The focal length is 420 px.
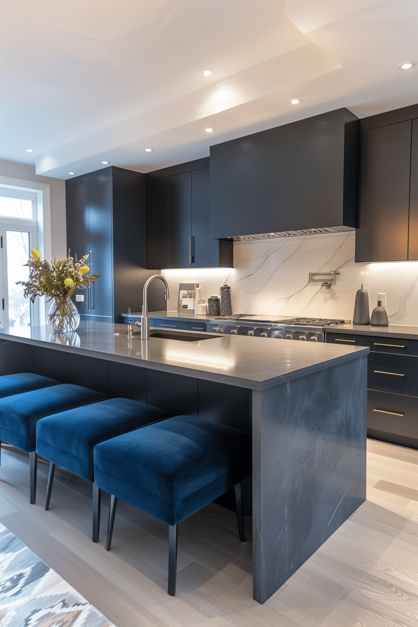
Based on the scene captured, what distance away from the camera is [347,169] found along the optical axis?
10.8 feet

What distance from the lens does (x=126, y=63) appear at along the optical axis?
3.10m

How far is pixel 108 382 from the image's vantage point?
2672mm

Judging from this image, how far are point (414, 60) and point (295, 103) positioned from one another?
2.86ft

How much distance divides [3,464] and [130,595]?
63.0 inches

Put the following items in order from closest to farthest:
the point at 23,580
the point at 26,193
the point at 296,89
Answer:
the point at 23,580, the point at 296,89, the point at 26,193

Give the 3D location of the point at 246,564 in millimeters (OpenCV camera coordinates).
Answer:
(154, 1028, 1732)

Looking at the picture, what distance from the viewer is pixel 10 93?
3625mm

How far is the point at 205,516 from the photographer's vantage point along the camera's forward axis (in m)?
2.09

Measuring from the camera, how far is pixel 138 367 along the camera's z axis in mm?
2463

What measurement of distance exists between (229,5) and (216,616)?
2965 mm

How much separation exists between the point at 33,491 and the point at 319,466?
1478 millimetres

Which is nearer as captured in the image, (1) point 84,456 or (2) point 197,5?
(1) point 84,456

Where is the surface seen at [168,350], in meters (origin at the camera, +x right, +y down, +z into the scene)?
(-0.19, 0.18, 2.03)

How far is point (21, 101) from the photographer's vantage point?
378 cm

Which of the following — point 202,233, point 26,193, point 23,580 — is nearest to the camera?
point 23,580

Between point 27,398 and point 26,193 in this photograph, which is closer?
point 27,398

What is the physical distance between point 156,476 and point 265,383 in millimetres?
524

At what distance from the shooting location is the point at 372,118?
11.0 ft

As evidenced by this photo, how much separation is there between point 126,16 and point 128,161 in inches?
89.6

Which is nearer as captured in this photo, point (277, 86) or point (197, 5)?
point (197, 5)

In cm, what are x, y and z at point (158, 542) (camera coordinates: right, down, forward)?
(-22, 102, 189)

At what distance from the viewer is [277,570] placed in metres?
1.59
